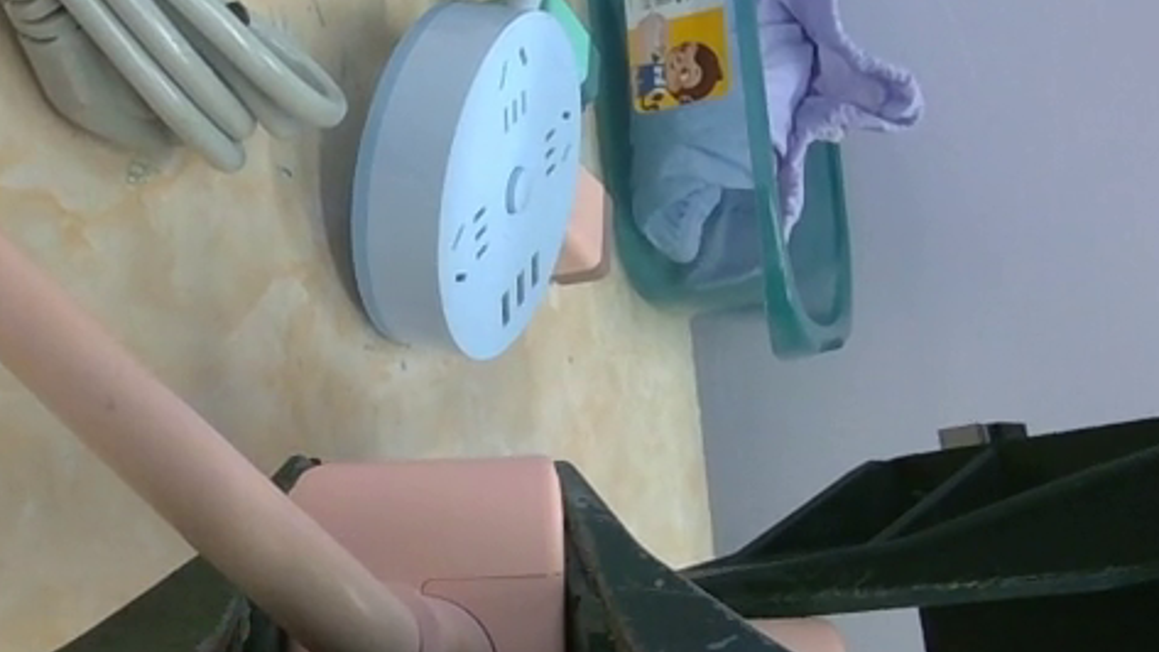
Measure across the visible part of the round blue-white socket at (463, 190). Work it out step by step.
Real size ≈ 9.8 cm
Edges: (438, 345), (494, 6)
Size in the image = √((494 − 438)² + (345 − 6)²) = 344 px
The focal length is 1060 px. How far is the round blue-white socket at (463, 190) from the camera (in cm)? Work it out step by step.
Distance from the camera = focal length × real size / size in the image = 1060 × 9.8 / 344 = 30.2 cm
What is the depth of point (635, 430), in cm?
53.3
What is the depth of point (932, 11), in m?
0.657
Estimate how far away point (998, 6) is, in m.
0.639
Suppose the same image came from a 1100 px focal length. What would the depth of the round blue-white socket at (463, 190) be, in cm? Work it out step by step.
Distance from the camera = focal length × real size / size in the image = 1100 × 9.8 / 344 = 31.3 cm
